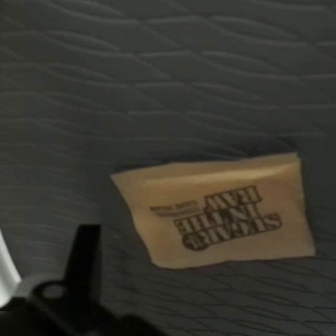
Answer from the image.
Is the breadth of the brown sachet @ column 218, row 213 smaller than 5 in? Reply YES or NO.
YES
